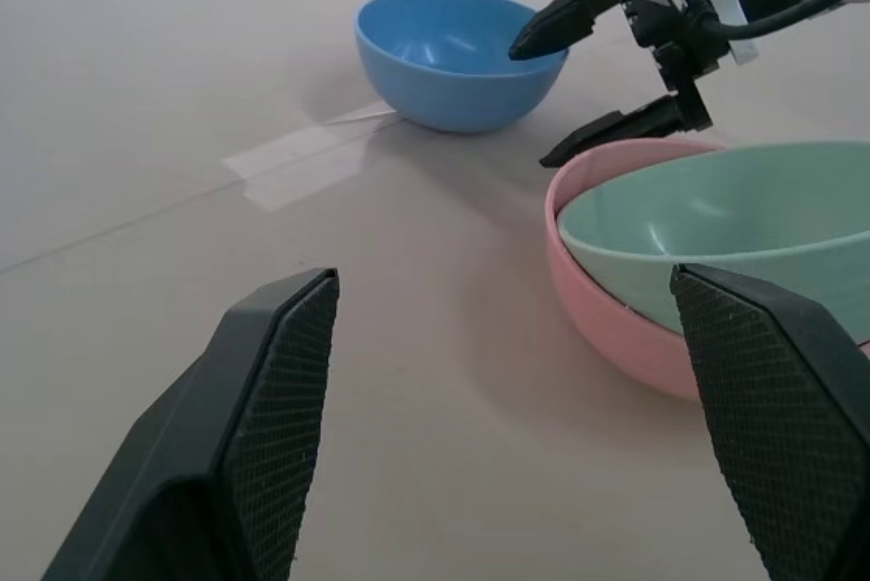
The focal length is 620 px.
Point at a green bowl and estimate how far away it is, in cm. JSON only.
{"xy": [763, 231], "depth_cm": 26.7}
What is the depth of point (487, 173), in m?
0.349
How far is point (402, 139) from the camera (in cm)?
37.4
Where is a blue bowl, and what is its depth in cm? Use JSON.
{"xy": [461, 58], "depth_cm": 43.1}
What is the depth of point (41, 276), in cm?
27.0
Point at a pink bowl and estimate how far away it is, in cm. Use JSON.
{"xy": [638, 326], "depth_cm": 20.9}
